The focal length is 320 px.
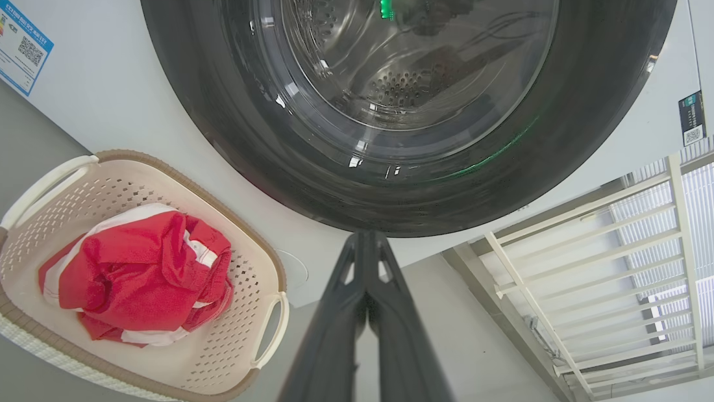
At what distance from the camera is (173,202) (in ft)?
1.428

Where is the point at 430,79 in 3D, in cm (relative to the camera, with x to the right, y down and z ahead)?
(8.3, -13.8, 34.6)

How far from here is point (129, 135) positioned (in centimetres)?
42.2

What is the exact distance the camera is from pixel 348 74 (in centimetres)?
36.4

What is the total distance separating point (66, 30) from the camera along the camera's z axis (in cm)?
34.6

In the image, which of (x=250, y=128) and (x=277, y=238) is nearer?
(x=250, y=128)

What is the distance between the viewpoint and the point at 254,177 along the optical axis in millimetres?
391

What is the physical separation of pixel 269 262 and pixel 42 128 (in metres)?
0.364

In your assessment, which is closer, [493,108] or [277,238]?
[493,108]

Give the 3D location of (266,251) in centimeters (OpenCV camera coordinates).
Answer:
(-13.3, 7.4, 48.1)

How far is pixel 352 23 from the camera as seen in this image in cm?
33.3

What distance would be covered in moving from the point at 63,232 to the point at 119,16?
246 millimetres

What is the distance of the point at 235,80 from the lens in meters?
0.326

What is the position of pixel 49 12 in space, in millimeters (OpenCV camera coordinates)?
(-340, -207, 336)

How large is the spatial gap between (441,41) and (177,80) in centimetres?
27.9

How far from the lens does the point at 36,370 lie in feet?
1.120

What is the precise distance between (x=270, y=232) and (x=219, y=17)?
11.92 inches

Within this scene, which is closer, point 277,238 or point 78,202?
point 78,202

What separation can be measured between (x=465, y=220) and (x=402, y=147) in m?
0.120

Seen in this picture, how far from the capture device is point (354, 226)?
1.368 ft

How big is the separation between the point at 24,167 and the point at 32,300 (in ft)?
0.589
